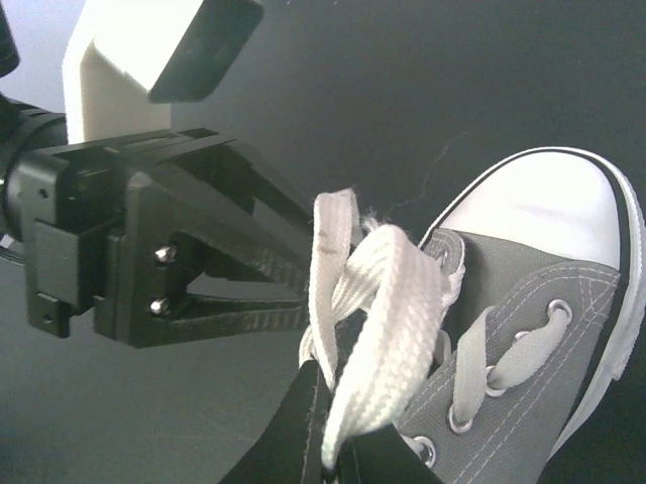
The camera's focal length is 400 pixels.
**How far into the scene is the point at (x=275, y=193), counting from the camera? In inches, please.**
6.7 in

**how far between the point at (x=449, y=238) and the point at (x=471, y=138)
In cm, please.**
10.0 cm

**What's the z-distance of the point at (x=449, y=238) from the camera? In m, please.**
0.167 m

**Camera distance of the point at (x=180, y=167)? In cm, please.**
13.9 cm

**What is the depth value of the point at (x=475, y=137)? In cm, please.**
23.5 cm

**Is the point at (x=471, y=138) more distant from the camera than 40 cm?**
No

